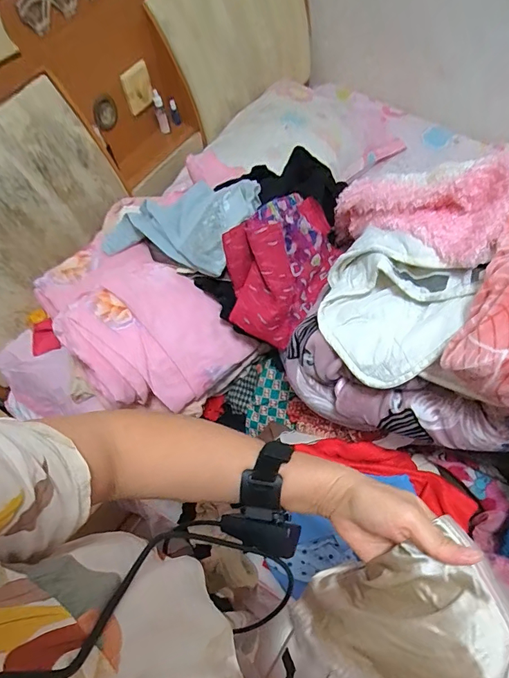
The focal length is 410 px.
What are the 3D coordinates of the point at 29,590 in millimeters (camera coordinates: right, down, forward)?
(-123, 140, 207)

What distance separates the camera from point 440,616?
0.234 meters

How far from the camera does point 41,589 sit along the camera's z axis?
0.691ft

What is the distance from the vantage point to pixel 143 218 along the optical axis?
897 millimetres

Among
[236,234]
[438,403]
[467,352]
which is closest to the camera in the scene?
[467,352]

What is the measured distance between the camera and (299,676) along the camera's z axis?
967 mm

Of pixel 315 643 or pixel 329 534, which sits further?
pixel 329 534

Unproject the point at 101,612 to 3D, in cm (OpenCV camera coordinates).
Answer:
(-8.8, 15.8, 20.9)

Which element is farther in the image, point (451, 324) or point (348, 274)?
point (348, 274)

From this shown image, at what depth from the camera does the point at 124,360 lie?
29.42 inches

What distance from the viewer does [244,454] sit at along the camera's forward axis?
334 millimetres

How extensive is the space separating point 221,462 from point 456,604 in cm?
20.6

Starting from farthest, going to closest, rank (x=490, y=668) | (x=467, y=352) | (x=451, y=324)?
(x=451, y=324), (x=467, y=352), (x=490, y=668)

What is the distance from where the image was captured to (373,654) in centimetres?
25.9

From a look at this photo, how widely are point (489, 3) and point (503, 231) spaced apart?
1454mm

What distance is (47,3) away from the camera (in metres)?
1.075

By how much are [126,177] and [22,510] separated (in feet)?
3.842

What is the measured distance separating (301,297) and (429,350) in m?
0.307

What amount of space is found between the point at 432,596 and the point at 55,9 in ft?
4.264

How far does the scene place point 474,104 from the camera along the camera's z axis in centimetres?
165.9

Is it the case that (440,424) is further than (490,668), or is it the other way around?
(440,424)

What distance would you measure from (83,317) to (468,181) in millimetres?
629

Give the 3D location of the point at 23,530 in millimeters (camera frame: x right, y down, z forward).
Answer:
(-144, 123, 245)
